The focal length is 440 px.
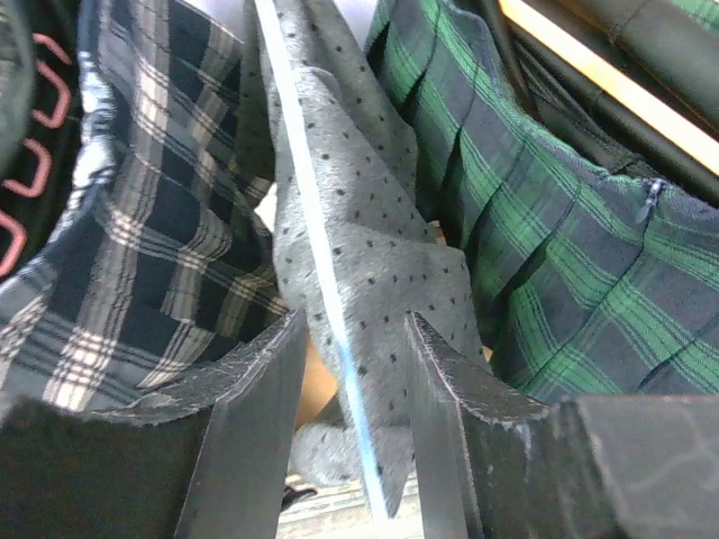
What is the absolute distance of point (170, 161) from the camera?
35.0cm

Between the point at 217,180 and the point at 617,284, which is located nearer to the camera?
the point at 617,284

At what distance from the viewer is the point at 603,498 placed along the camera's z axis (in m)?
0.030

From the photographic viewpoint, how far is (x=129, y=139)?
30.3cm

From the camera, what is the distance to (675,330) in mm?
267

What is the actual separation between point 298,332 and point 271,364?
0.035 meters

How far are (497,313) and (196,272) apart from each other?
0.284 meters

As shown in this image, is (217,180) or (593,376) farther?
(217,180)

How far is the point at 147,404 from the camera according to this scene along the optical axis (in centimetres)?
7.4

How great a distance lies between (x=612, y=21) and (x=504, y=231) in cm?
17.6

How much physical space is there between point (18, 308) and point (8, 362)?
0.031m

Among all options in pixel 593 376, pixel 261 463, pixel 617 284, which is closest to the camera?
pixel 261 463

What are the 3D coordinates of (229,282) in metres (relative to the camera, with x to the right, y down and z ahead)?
(-0.133, 0.015, 0.425)

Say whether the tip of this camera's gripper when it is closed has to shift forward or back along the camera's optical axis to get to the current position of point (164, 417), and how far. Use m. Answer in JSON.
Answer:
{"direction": "back", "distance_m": 0.089}

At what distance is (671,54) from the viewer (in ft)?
0.637

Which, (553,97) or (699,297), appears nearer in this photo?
(699,297)

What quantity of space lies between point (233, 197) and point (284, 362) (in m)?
0.386

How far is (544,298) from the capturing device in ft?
1.208

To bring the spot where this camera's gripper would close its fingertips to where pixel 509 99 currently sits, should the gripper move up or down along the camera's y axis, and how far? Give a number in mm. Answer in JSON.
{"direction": "up", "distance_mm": 97}

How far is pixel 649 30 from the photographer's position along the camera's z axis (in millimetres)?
195

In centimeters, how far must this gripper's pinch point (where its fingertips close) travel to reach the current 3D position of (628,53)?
19.0

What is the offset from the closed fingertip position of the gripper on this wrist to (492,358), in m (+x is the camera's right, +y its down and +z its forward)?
(0.132, 0.074, 0.299)

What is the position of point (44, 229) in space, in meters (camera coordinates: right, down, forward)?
(-0.193, -0.022, 0.260)

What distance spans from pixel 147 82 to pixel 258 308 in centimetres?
24.5

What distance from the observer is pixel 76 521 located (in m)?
0.041

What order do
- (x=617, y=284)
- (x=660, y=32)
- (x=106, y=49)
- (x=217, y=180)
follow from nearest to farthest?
(x=660, y=32) < (x=106, y=49) < (x=617, y=284) < (x=217, y=180)

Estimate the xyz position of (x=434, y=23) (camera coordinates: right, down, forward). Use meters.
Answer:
(0.047, -0.174, 0.311)
